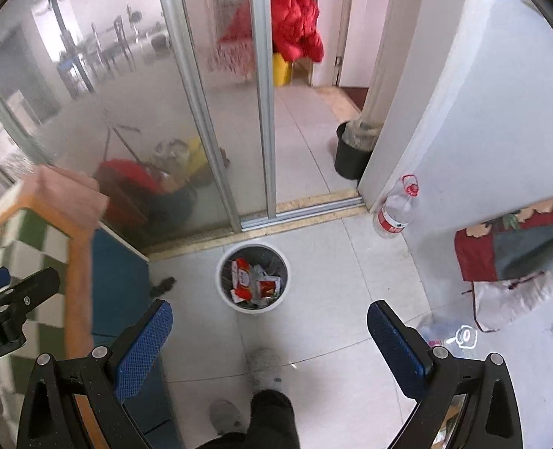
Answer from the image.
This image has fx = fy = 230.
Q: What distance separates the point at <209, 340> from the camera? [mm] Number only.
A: 871
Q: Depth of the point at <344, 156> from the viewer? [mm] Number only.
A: 1144
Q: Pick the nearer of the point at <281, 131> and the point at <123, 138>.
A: point at <123, 138>
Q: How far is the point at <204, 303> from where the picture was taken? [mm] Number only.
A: 948
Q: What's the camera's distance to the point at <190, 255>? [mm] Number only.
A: 1051
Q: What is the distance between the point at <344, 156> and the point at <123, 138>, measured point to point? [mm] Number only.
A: 1003
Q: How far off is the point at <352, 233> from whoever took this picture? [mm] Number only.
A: 1112
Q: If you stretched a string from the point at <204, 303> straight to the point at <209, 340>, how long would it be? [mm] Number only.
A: 169
